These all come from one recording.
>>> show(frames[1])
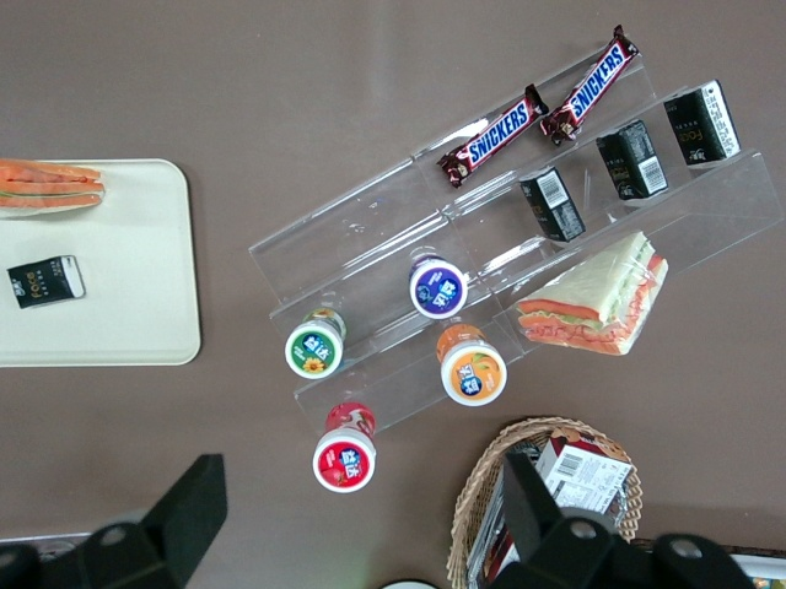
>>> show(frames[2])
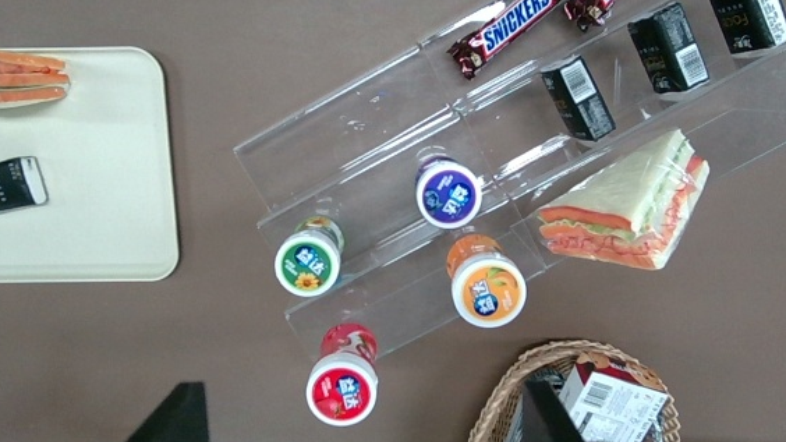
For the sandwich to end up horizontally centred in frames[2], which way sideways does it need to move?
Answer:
left
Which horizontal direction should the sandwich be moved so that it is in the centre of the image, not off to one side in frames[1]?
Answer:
left
